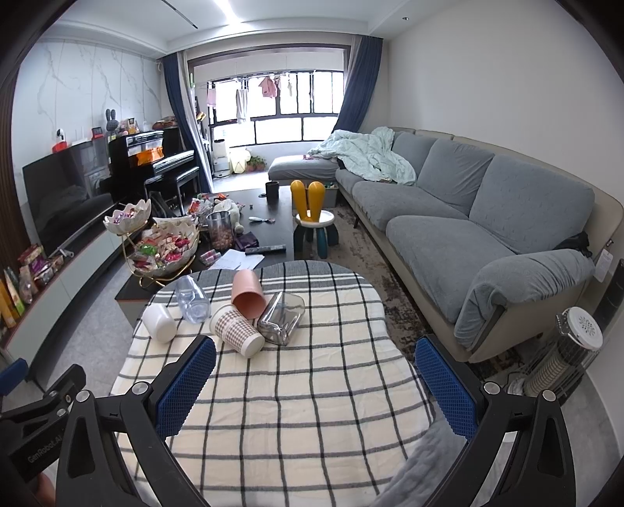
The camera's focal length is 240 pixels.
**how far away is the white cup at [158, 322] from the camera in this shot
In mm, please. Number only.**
401

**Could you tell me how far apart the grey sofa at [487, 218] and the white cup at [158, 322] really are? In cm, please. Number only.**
152.6

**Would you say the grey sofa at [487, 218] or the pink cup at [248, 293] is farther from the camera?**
grey sofa

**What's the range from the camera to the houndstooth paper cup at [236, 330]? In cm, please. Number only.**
40.1

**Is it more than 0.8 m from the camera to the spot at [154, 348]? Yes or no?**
no

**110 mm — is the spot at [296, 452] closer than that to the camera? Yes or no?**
no

